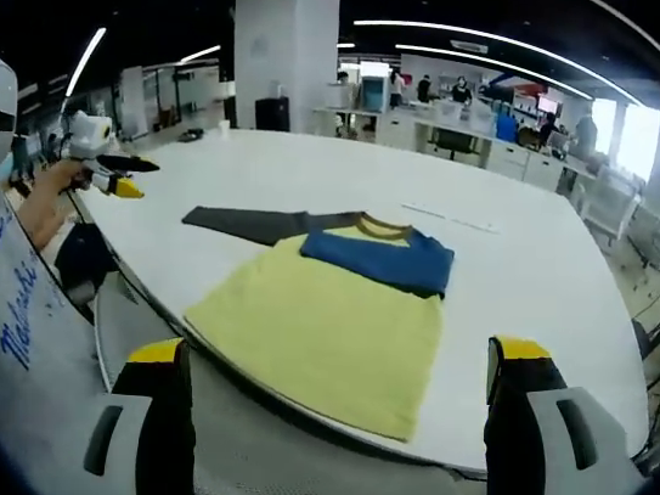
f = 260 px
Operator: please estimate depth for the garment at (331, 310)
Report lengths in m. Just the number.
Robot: 0.394
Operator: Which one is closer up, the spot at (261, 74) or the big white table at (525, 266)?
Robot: big white table at (525, 266)
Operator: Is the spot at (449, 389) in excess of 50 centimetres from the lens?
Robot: Nope
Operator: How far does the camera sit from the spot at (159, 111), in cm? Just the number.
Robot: 463.9
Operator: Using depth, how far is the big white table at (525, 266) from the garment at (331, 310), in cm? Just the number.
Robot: 45.5
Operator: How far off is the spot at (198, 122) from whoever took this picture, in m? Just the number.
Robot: 4.946
